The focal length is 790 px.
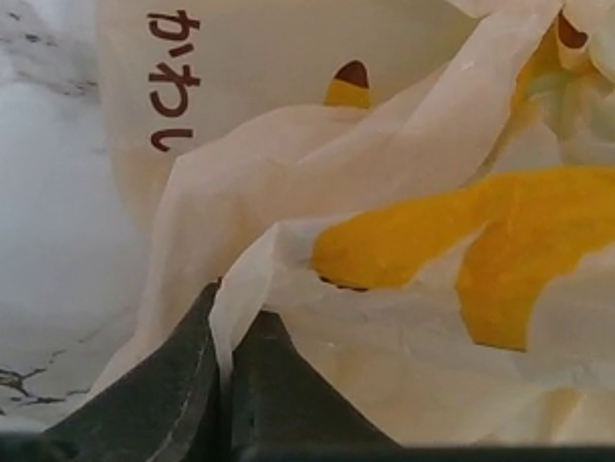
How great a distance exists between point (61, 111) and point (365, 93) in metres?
0.070

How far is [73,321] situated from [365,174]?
0.078 metres

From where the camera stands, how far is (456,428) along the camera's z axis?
0.622ft

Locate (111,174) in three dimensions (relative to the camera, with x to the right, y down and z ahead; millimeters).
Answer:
(-45, -13, 178)

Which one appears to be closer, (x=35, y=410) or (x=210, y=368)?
(x=210, y=368)

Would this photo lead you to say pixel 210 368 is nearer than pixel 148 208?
Yes

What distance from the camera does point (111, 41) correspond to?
16.8 cm

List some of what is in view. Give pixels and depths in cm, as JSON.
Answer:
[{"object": "plastic bag", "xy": [466, 17], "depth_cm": 18.5}]

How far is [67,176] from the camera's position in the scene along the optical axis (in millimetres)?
174

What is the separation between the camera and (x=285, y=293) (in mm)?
139

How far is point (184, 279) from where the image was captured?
0.165 meters

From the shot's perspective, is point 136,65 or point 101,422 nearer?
point 101,422

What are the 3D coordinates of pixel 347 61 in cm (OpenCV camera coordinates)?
(0.9, -4.0, 18.4)

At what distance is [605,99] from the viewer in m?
0.188

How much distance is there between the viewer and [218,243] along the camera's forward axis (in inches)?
6.49

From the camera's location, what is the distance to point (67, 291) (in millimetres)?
183

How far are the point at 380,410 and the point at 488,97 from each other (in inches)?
2.92

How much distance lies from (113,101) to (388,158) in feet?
0.202
